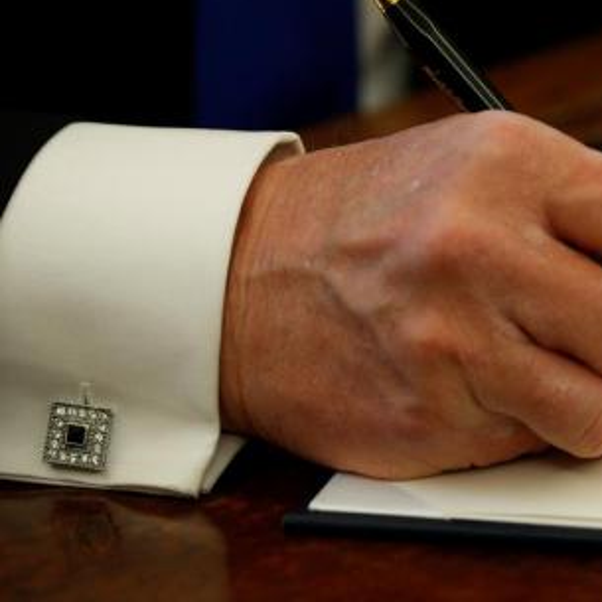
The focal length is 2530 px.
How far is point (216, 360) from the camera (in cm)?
52.3
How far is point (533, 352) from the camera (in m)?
0.501
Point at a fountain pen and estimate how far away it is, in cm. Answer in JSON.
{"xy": [488, 97], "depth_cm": 54.6}
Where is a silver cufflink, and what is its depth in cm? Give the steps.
Position in the image: (77, 433)
Edges: (70, 466), (89, 385)
Apparent span = √((89 − 70)² + (466 − 385)²) = 83 px
True span ≈ 1.8 cm
Depth = focal length × true span / apparent span = 2530 × 1.8 / 83 = 54.9 cm
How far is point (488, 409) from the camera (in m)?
0.507
